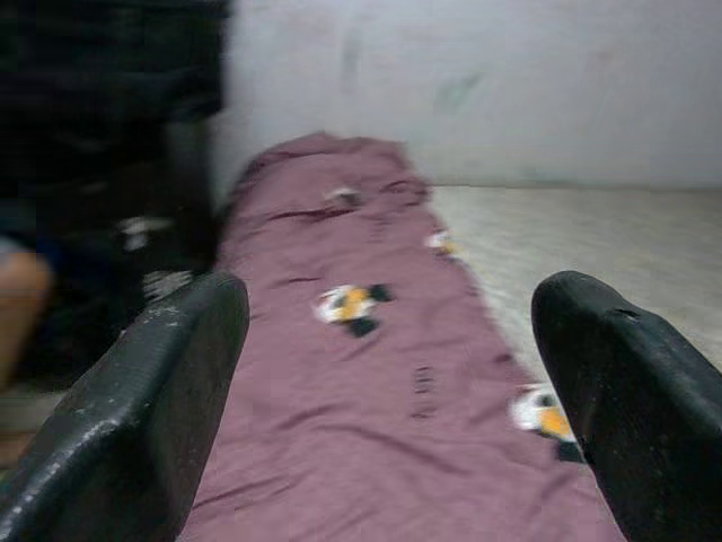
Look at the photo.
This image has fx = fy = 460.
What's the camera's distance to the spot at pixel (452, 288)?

83.3 cm

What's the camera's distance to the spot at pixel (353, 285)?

82.1 cm

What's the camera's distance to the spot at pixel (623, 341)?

7.0 cm

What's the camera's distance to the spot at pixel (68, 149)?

89.8 cm

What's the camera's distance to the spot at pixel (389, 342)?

68.7 cm

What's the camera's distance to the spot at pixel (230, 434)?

53.4 cm

